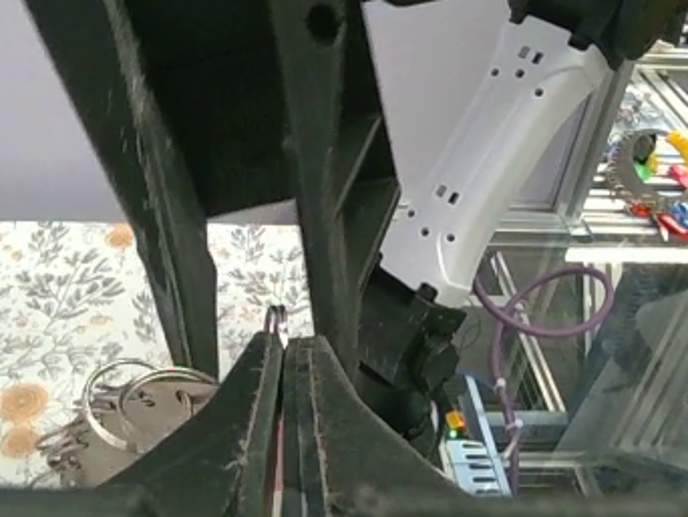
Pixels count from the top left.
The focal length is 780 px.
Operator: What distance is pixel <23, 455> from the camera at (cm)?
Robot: 57.5 centimetres.
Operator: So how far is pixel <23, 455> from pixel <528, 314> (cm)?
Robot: 47.0 centimetres.
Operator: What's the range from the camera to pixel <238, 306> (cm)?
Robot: 72.8 centimetres.
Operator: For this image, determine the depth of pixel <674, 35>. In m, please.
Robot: 1.302 metres.
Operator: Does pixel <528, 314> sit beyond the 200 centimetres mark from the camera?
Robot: No.
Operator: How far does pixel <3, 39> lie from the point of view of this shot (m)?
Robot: 0.723 metres.
